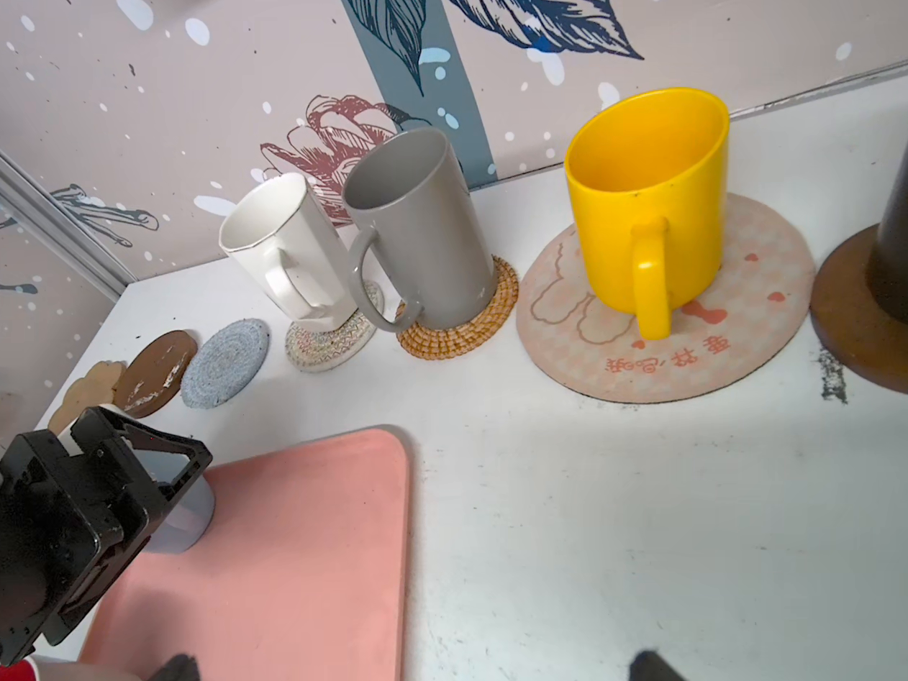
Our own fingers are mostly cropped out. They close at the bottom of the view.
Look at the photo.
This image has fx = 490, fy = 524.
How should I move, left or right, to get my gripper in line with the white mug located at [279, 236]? That's left.
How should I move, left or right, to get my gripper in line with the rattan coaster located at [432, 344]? That's right.
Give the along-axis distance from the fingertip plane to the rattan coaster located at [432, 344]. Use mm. Roughly 301 mm ahead of the tips.
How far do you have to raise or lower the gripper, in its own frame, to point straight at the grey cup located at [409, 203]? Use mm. You'd move 54 mm up.
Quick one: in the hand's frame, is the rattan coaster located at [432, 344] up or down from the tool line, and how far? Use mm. Shift 50 mm down.
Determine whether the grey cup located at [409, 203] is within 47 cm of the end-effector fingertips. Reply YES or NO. YES
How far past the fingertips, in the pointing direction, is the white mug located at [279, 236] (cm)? That'd be 31 cm.
